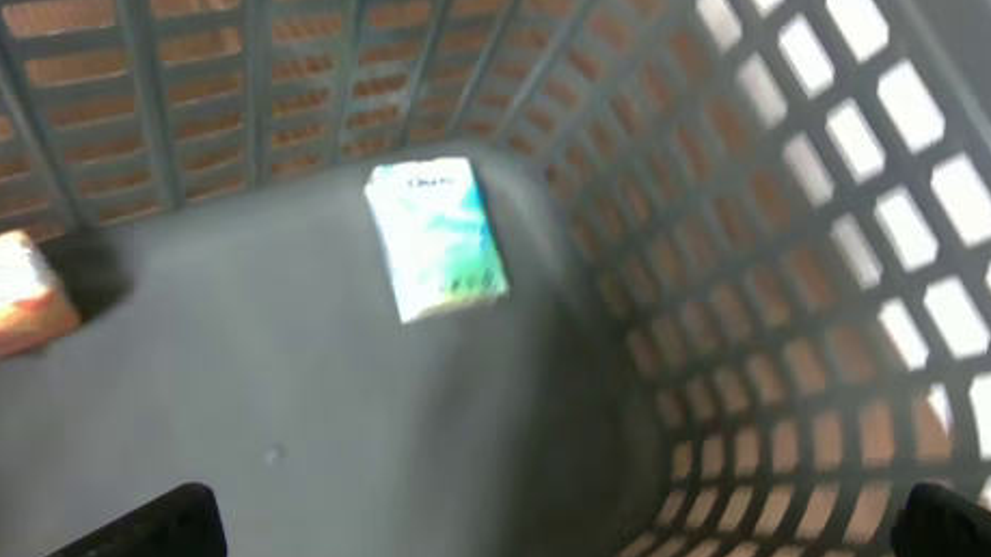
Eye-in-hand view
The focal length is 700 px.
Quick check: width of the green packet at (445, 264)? It measures about 2.1 in.
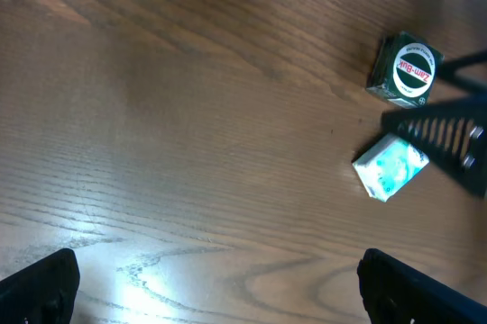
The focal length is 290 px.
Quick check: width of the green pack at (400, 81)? It measures about 2.6 in.
